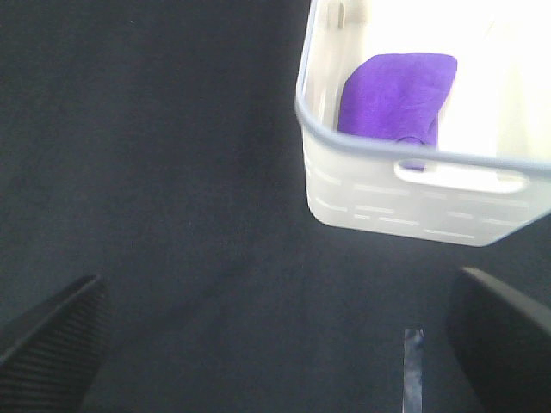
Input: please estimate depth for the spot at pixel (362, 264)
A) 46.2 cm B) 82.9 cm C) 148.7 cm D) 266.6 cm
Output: A
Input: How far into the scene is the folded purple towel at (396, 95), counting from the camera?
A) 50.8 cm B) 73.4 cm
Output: A
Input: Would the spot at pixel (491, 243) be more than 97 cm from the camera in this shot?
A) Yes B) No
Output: B
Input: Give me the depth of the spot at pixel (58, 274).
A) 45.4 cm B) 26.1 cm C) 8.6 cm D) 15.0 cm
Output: A
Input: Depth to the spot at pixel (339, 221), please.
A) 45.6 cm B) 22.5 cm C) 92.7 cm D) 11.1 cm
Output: A
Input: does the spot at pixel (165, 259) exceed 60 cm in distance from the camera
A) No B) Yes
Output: A
